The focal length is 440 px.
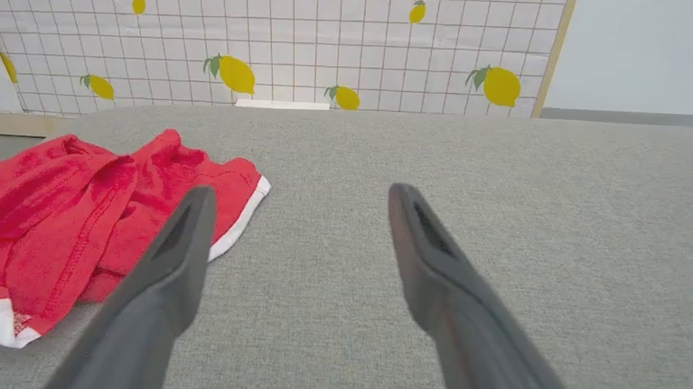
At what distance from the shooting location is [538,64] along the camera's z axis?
3.146ft

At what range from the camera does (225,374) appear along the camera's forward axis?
22.9cm

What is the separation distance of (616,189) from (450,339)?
1.219ft

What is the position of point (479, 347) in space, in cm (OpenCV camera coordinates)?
(2.0, 2.3, 7.0)

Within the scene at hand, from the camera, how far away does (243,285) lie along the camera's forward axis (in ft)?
0.892

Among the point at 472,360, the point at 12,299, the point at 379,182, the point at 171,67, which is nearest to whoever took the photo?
the point at 472,360

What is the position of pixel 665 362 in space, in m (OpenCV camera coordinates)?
(0.170, 0.090, 0.259)

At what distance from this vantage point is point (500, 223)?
338mm

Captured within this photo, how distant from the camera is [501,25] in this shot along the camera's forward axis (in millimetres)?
912

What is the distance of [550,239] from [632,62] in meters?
1.025

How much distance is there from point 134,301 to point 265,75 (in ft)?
3.124

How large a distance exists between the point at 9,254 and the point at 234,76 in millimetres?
791

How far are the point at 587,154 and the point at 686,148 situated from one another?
11.1cm

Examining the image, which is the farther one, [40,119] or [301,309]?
[40,119]

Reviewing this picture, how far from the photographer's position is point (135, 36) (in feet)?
2.957

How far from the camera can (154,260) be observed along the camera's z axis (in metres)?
0.080

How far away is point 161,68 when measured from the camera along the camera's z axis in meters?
0.948

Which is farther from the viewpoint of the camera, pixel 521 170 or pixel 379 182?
pixel 521 170

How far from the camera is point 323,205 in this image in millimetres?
339

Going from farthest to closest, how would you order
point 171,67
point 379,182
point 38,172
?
point 171,67, point 379,182, point 38,172

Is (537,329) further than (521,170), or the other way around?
(521,170)

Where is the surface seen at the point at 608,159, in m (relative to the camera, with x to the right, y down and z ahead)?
(0.237, -0.033, 0.431)

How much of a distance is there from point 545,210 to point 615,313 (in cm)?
9.3
